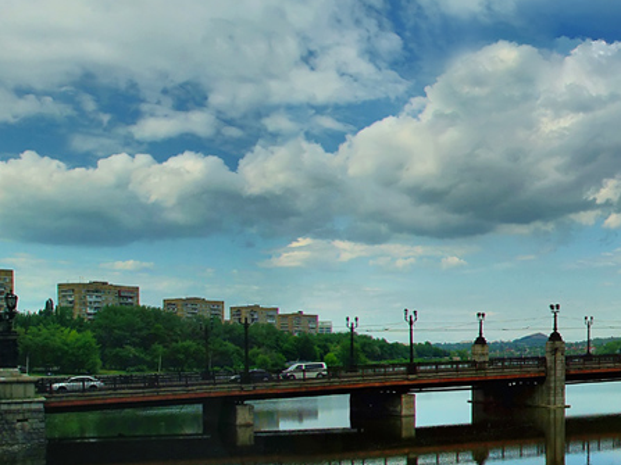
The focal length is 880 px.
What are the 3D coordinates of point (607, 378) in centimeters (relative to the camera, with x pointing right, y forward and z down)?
(2468, 7054, 1214)

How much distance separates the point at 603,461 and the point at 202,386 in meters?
23.4

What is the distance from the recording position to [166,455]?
48.3m

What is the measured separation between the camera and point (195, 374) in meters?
55.4

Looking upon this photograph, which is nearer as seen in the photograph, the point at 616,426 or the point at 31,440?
the point at 31,440

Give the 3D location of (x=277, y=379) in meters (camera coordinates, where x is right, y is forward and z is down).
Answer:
(-1.99, 57.29, 9.56)

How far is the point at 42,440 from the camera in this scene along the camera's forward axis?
148ft

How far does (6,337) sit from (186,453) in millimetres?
11226

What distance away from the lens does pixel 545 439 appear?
53.4m

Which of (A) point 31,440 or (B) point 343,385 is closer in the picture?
(A) point 31,440

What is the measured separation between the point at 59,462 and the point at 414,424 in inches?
1061

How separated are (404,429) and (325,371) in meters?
10.7

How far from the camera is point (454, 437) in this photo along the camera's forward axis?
56.5 meters

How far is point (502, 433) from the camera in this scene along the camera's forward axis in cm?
5787

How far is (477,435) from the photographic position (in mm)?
57882

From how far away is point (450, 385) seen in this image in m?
61.7

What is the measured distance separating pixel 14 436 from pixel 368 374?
22879 millimetres

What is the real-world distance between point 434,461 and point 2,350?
23034mm

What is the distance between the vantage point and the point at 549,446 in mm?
50303

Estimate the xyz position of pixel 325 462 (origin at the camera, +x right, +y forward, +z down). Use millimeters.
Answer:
(902, 45785, 12028)
